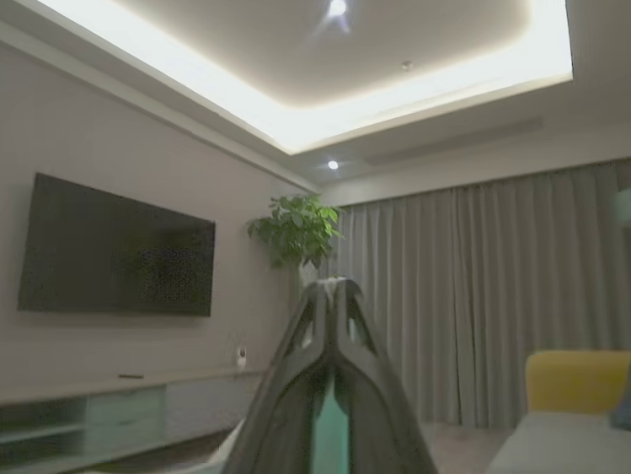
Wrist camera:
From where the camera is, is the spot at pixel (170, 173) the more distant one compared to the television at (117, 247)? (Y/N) Y.
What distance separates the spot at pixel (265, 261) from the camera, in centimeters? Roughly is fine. 361 centimeters.
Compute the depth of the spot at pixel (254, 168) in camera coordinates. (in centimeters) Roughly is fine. 367 centimeters.
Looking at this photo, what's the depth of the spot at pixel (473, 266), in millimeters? 3500 millimeters.
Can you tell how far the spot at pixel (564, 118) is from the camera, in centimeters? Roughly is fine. 313 centimeters.
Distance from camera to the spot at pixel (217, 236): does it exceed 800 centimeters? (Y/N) N.
